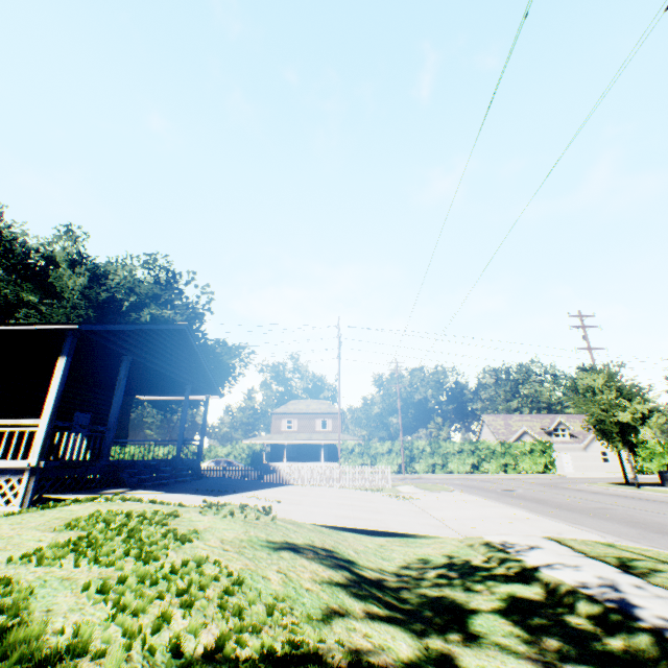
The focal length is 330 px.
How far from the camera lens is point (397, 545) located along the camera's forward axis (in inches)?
273

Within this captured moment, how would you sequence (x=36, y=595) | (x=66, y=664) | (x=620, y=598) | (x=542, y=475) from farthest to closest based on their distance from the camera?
(x=542, y=475), (x=620, y=598), (x=36, y=595), (x=66, y=664)

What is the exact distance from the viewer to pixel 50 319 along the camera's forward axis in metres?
51.4

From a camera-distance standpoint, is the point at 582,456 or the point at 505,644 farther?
the point at 582,456

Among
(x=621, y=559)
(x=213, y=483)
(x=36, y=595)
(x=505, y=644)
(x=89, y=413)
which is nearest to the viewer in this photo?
(x=36, y=595)

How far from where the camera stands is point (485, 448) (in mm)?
35500

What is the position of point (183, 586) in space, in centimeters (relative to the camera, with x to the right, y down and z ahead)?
(-135, 226, 300)

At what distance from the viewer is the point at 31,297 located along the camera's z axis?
161 ft

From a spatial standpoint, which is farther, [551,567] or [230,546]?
[551,567]

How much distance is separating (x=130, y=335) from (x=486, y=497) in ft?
53.0

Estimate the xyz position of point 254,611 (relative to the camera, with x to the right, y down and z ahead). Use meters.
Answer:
(-0.67, 2.33, 2.80)

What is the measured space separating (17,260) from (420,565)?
70.0 meters

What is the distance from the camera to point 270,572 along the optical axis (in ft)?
12.2

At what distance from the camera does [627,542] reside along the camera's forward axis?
281 inches

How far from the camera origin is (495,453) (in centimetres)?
3475

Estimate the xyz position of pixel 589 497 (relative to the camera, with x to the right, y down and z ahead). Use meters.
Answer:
(11.64, 7.45, 15.23)

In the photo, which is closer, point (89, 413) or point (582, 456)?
point (89, 413)

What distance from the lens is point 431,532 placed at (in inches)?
308

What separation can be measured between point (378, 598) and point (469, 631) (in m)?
0.99

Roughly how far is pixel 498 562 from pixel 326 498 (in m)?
7.67

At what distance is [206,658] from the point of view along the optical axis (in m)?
2.17

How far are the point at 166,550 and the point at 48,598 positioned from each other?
1.09 m

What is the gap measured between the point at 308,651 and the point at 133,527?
122 inches
